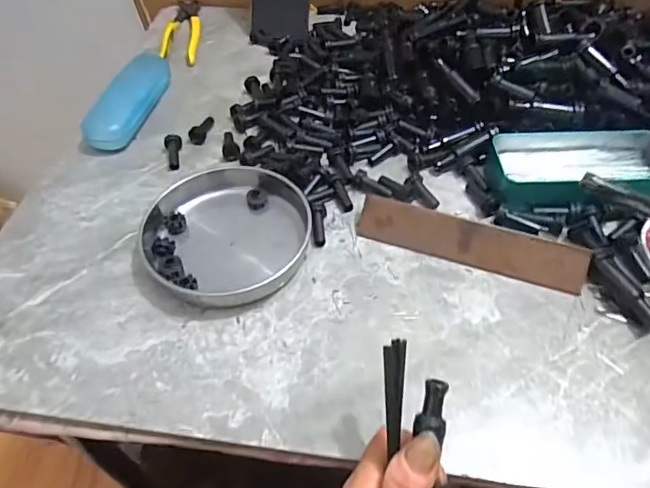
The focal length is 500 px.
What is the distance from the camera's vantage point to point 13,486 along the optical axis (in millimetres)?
1085

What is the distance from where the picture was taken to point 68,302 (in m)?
0.403

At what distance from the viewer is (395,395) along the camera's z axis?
0.286 meters

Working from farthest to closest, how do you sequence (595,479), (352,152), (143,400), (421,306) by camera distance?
(352,152) > (421,306) > (143,400) > (595,479)

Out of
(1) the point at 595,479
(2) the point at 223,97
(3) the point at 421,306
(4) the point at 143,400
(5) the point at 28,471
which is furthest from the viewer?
(5) the point at 28,471

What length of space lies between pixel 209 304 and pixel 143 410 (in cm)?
9.0

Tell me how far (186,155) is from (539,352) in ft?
1.241

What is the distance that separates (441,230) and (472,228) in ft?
0.079

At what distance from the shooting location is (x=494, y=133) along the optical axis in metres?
0.475

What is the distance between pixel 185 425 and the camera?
33.7 cm

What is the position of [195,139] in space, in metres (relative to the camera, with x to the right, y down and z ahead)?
(-0.137, -0.111, 0.530)

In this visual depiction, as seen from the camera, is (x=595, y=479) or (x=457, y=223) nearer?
(x=595, y=479)

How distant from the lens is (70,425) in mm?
342

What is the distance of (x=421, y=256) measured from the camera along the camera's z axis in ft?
1.402

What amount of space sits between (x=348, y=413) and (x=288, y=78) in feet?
1.322

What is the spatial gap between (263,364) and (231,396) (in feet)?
0.103

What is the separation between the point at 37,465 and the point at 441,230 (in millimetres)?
1120

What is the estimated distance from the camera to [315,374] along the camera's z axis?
0.359 meters

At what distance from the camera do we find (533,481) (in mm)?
311

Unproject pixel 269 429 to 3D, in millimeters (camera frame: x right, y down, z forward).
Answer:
(-36, 122, 333)

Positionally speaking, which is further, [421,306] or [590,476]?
[421,306]

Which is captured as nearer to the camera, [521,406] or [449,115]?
[521,406]

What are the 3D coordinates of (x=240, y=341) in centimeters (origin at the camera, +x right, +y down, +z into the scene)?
(-6.3, 7.2, 37.6)
